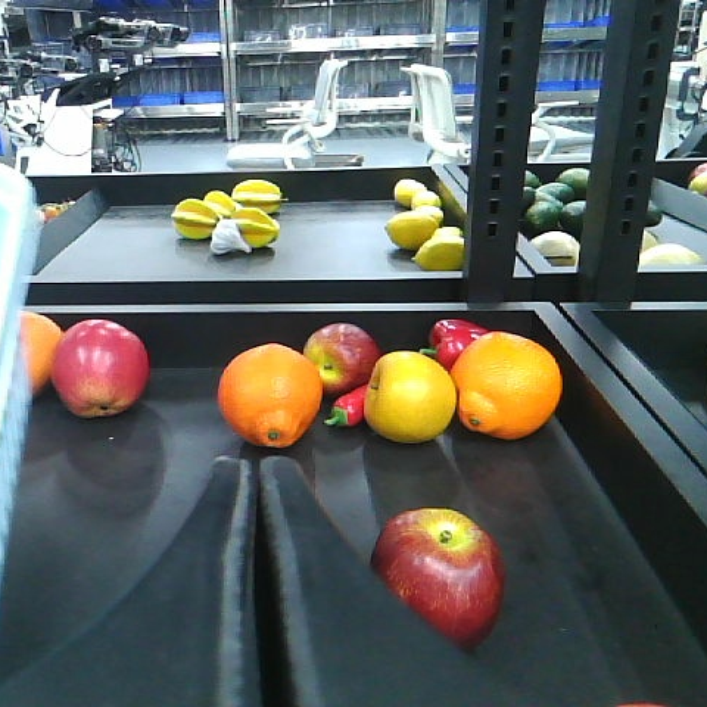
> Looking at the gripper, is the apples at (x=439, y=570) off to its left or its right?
Right.
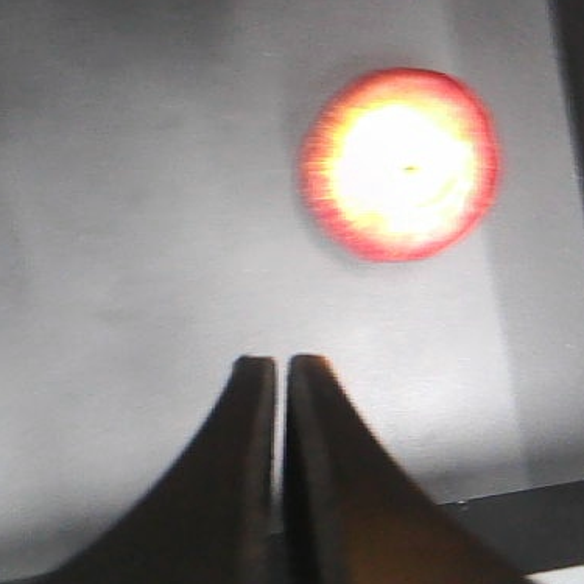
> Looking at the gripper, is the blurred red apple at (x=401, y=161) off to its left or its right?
Right.
